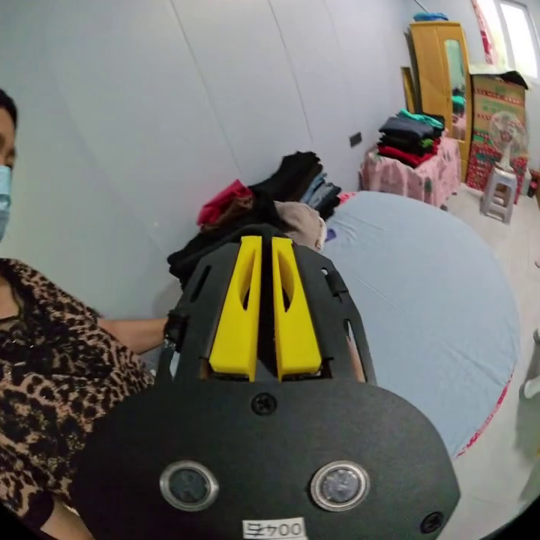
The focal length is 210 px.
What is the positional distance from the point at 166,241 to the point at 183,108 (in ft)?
2.08

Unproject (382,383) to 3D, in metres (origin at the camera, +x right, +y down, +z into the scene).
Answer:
(0.253, 0.263, 0.400)

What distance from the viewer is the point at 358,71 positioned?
111.2cm

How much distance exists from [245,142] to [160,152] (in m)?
0.46

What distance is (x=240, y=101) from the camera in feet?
2.78

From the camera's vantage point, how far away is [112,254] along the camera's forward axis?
31.56 inches

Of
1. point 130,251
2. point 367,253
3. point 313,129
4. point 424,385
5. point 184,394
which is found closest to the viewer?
point 184,394

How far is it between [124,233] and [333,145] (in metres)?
1.53

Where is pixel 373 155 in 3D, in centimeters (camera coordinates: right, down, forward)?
(100.0, -106.4, 165.5)

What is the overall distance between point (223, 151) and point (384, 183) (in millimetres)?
1552

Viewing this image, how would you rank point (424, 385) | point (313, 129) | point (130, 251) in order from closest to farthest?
point (424, 385) → point (130, 251) → point (313, 129)

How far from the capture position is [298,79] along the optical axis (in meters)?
0.94

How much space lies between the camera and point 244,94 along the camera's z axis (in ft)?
2.73

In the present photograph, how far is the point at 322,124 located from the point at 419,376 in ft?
5.03

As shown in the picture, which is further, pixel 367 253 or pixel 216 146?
pixel 216 146

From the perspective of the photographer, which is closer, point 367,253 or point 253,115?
point 367,253

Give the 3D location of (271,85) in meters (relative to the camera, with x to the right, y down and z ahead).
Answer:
(0.015, -1.026, 0.881)

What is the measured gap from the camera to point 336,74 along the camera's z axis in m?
1.04

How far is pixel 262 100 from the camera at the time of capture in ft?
2.98

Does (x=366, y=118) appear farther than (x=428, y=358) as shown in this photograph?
Yes

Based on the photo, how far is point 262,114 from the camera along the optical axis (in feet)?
3.13

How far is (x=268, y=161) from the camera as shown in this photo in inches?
44.44

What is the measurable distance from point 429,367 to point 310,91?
1.53 metres
